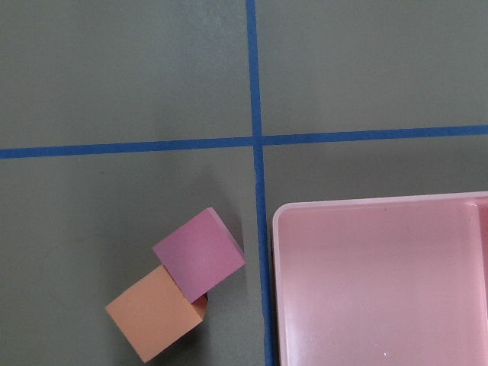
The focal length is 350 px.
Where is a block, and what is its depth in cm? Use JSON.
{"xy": [200, 253], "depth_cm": 31.1}
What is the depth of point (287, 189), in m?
0.404
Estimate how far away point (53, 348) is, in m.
0.373
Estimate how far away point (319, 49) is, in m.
0.414
